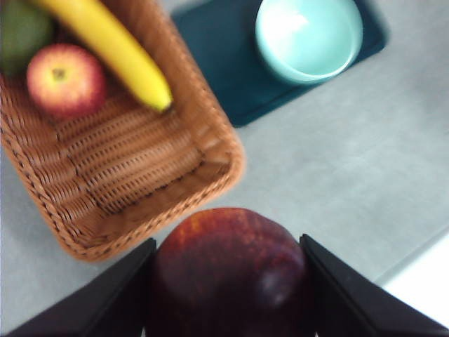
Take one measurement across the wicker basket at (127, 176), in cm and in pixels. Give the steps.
Actual span ~ 19.6 cm
Edges: (21, 179), (201, 74)
Apparent span = sqrt((201 - 21)**2 + (179 - 74)**2) = 208 px
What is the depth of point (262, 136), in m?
0.407
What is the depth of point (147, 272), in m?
0.104
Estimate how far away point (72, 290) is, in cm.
35.3
